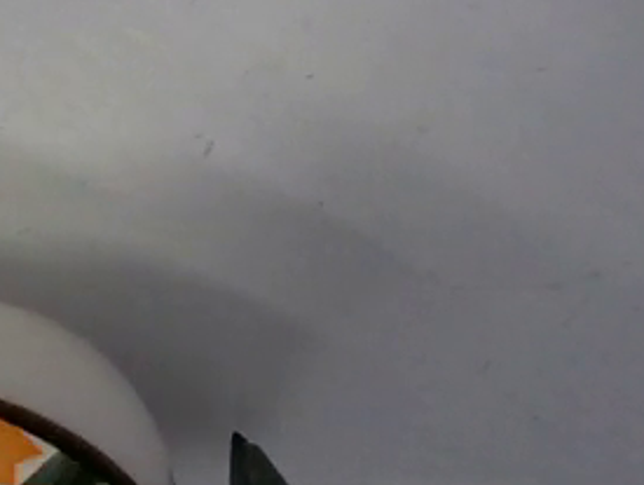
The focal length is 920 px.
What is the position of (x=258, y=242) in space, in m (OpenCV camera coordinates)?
(-0.009, 0.000, 0.123)

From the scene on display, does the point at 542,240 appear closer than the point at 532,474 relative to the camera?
Yes

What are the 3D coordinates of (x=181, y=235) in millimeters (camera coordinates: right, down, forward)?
(-19, -1, 122)

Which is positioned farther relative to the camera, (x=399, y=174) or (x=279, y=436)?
(x=279, y=436)

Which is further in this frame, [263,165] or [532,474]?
[532,474]

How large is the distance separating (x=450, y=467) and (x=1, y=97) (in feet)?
0.289

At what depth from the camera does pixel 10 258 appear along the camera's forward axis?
0.411 feet

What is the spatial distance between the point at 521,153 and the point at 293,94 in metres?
0.028

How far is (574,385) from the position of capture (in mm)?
137

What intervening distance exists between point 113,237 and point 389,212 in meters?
0.037

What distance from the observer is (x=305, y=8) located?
0.105 metres

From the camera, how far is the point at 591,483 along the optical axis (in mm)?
149

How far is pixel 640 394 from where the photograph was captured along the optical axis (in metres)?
0.138

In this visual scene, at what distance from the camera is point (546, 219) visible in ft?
0.395

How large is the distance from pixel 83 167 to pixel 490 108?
0.050 m

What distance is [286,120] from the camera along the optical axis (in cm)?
11.3

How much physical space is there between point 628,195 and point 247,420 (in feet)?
0.208

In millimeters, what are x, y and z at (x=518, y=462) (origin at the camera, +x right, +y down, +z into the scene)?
(30, 35, 147)

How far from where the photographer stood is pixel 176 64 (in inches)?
4.28

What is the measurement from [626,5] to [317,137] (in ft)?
0.117

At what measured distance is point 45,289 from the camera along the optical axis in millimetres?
128
